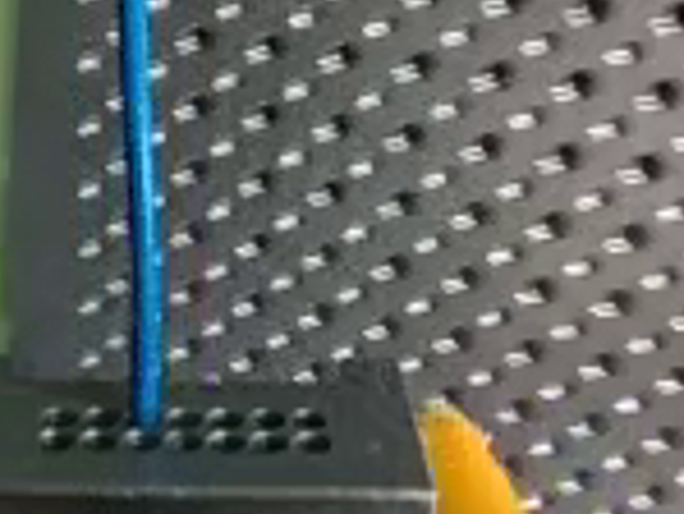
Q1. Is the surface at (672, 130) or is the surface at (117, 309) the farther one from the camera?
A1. The surface at (117, 309).

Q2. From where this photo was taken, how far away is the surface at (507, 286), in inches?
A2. 15.4 in.

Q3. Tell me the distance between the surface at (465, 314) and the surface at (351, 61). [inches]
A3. 3.1 in.

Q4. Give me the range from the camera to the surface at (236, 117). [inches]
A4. 15.0 in.

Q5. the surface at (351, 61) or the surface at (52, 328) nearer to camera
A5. The surface at (351, 61).

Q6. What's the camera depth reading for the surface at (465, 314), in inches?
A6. 15.6 in.

